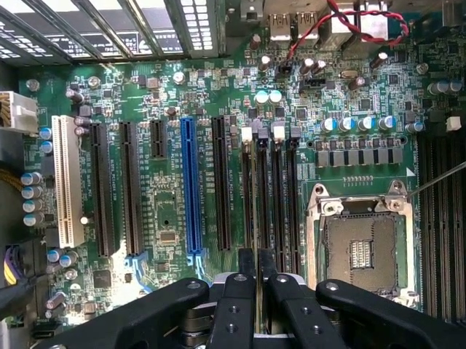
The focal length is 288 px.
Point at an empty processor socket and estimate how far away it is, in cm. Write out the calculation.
Pixel: (362, 244)
Endpoints: (327, 254), (395, 252)
Size in pixels = sqrt((395 - 327)^2 + (254 - 252)^2) = 68 px
Actual size ≈ 4.9 cm
Depth = focal length * actual size / size in pixels = 288 * 4.9 / 68 = 20.8 cm
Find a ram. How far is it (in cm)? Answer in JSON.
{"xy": [256, 220], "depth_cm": 19.5}
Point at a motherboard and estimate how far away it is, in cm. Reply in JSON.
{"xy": [163, 218], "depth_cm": 20.2}
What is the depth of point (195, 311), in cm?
9.7
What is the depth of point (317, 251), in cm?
20.2
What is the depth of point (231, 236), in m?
0.203
